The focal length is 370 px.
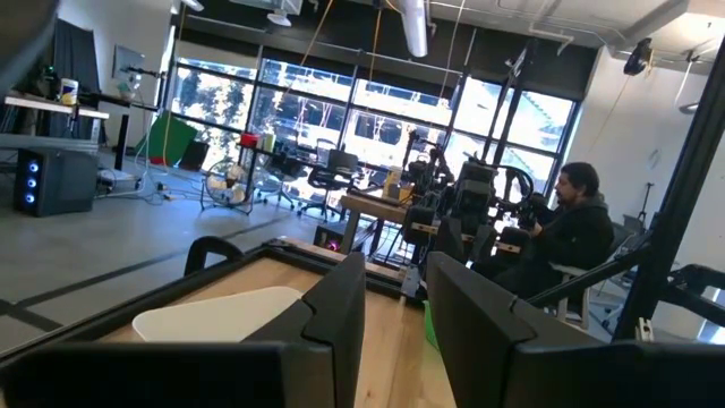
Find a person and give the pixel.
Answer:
(572, 227)

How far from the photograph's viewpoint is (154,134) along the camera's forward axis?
4.557m

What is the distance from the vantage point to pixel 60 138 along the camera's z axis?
10.348 feet

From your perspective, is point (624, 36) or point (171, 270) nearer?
point (171, 270)

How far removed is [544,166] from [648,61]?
1302mm

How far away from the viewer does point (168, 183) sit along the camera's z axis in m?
4.615

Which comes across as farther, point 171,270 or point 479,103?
point 479,103

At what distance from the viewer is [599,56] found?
3.690 m

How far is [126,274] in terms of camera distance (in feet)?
7.596

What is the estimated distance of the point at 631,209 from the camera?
3.643m

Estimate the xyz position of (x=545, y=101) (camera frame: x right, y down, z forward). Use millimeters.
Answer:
(1942, -1141, 3925)

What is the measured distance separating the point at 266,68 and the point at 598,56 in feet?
12.358

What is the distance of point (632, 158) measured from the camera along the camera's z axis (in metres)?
3.645

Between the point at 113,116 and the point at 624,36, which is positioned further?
the point at 113,116

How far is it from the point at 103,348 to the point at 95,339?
1.578 feet

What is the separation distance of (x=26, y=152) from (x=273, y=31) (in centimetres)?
290.2

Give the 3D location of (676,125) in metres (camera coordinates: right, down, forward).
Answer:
(3.058, -0.806, 3.557)

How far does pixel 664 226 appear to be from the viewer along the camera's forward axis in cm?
60.5
